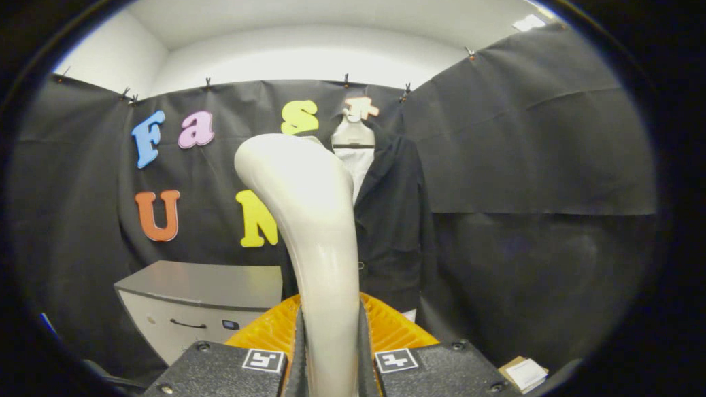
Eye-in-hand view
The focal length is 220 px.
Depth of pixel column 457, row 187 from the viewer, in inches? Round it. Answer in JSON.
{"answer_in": 31}
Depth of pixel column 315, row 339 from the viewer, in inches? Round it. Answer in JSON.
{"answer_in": 4}
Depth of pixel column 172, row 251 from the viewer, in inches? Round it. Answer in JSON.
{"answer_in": 30}
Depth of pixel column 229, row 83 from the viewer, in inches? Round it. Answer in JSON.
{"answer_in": 32}
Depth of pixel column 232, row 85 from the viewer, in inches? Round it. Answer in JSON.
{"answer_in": 32}
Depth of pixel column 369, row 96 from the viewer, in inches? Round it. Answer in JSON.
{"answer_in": 44}
